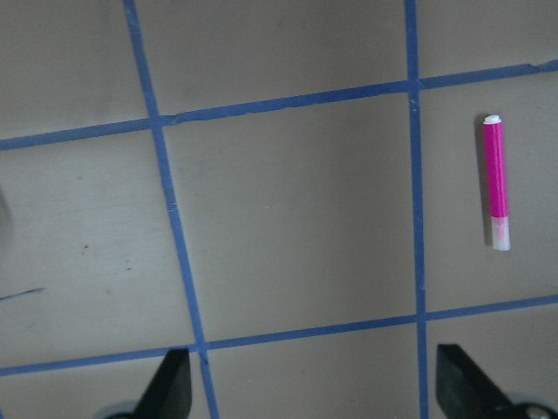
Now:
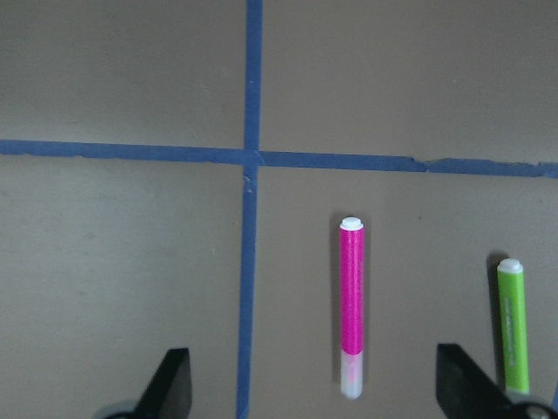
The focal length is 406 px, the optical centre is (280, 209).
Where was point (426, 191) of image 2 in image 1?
[541, 86]
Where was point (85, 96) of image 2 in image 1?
[290, 62]
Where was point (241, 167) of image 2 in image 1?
[407, 93]
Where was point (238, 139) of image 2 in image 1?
[403, 73]
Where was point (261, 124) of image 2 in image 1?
[419, 59]
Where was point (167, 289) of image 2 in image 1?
[359, 196]
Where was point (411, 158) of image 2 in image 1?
[528, 64]
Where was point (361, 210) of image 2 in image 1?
[495, 109]
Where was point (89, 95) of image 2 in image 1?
[294, 60]
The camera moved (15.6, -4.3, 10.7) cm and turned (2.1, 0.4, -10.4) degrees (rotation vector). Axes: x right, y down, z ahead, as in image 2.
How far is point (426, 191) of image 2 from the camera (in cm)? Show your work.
In image 1: (541, 86)
Lens distortion: small
Without the rotation = (541, 86) rotated by (-2.1, -0.4, 10.4) degrees = (551, 151)
Parallax in x = 551 − 426 = 125 px
Pixels from centre = 551 − 280 = 271 px
Depth = (focal length × move right − pixels from centre × move ahead) ÷ parallax = (406 × 15.6 − 271 × 10.7) ÷ 125 = (6333.6 − 2899.7) ÷ 125 = 3433.9 ÷ 125 = 27.5 cm
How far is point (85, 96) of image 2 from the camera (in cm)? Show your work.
In image 1: (290, 62)
Lens distortion: small
Without the rotation = (290, 62) rotated by (-2.1, -0.4, 10.4) degrees = (312, 82)
Parallax in x = 312 − 85 = 227 px
Pixels from centre = 312 − 280 = 32 px
Depth = (focal length × move right − pixels from centre × move ahead) ÷ parallax = (406 × 15.6 − 32 × 10.7) ÷ 227 = (6333.6 − 342.4) ÷ 227 = 5991.2 ÷ 227 = 26.4 cm
